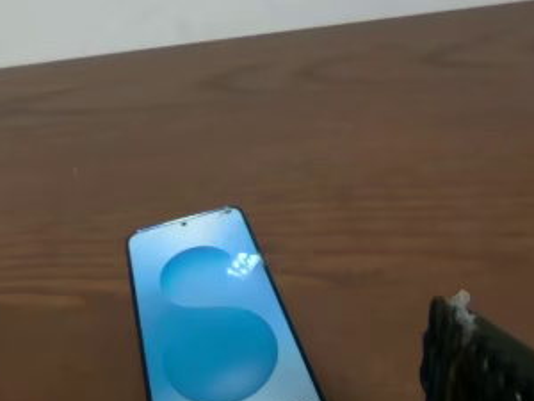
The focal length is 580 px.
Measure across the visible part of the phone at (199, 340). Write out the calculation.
Actual span ≈ 7.3 cm
Endpoints: (141, 349), (291, 326)
Span in the image = √((291 − 141)² + (349 − 326)²) = 152 px
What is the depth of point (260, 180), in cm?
39.6
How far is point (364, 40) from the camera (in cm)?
55.8
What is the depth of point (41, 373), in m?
0.289
